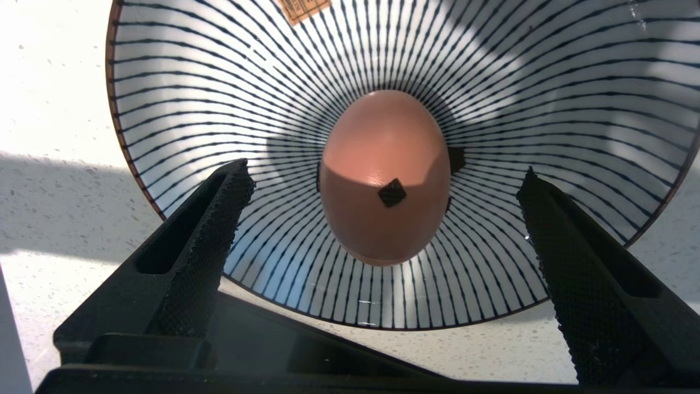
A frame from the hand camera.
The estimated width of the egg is 0.042 m.
